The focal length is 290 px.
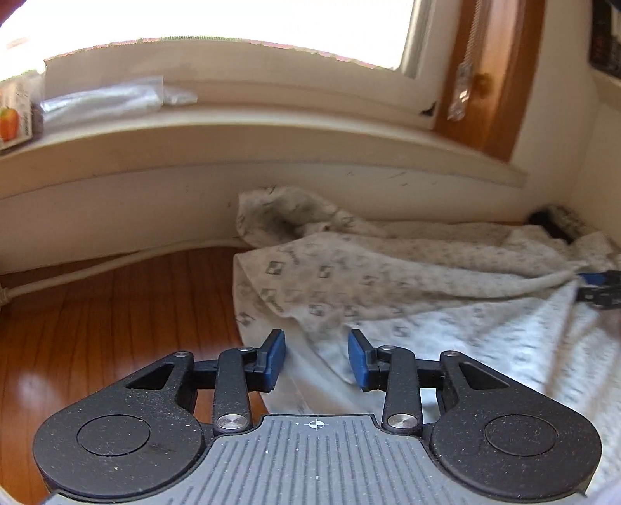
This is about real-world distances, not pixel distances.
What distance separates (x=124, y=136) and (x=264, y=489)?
17.9 cm

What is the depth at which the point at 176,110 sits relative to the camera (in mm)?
179

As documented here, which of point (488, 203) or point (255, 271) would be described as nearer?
point (255, 271)

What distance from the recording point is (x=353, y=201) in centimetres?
29.1

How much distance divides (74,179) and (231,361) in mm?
151

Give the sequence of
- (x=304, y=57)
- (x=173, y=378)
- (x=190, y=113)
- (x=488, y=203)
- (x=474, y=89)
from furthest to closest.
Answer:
(x=488, y=203), (x=474, y=89), (x=304, y=57), (x=190, y=113), (x=173, y=378)

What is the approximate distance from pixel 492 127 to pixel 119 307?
452 mm

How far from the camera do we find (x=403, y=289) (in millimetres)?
205

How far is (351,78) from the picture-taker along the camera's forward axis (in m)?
0.299

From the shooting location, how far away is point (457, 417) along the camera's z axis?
5.8cm

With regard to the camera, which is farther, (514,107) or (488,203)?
(488,203)

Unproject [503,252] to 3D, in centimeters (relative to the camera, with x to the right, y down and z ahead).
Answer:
(21.1, -1.5, 28.1)

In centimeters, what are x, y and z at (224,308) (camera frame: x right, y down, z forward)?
(-6.0, 2.8, 18.7)

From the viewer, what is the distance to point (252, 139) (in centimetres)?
17.2

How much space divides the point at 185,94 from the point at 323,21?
0.203 meters

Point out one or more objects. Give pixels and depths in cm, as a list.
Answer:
- wooden table (116,310): 16.3 cm

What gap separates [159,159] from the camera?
151 millimetres

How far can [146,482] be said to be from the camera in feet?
0.120
